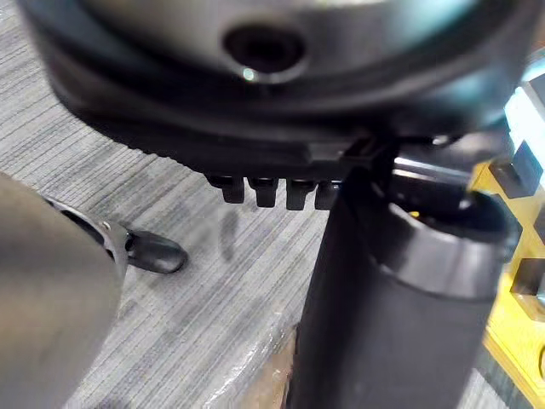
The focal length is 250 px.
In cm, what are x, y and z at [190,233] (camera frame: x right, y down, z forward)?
(-20.8, 3.3, 55.9)

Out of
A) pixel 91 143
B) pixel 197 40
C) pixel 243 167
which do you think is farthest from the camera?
pixel 91 143

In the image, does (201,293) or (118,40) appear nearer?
(118,40)

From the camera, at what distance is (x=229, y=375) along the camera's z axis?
564 mm

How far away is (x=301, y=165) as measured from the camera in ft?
0.240

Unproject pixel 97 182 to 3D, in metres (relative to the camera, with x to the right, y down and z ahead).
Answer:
(-0.385, -0.074, 0.520)

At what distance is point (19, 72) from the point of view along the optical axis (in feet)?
1.638

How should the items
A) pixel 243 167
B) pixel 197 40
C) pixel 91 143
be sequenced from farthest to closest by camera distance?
1. pixel 91 143
2. pixel 243 167
3. pixel 197 40

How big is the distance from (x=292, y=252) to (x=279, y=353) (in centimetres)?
22.5

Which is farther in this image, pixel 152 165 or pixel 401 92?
pixel 152 165

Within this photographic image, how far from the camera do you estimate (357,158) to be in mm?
63

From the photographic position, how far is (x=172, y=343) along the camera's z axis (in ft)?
1.739

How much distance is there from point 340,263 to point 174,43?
49mm

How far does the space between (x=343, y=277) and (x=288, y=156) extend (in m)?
0.033

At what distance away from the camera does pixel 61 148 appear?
0.511 m

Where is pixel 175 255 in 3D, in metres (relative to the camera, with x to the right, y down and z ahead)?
(-0.226, 0.076, 0.528)

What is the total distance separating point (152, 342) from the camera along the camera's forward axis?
51.8 centimetres

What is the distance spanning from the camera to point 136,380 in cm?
50.5

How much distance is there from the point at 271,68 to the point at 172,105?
2.0 centimetres

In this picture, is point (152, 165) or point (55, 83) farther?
point (152, 165)

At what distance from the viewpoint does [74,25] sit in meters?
0.041

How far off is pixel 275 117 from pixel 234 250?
0.558m

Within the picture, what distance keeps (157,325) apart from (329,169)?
57.5 cm
